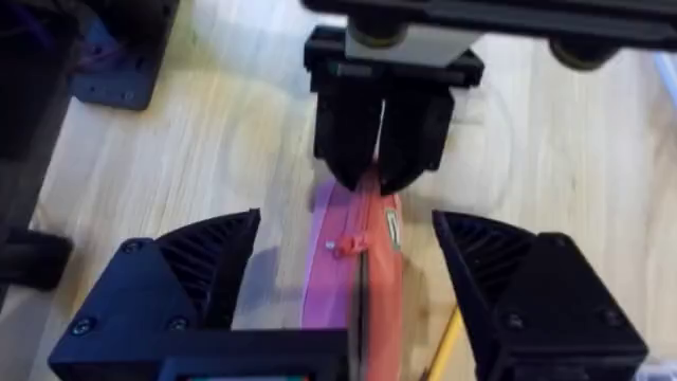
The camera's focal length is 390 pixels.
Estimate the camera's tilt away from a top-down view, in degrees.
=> 11
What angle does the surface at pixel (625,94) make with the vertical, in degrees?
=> 90
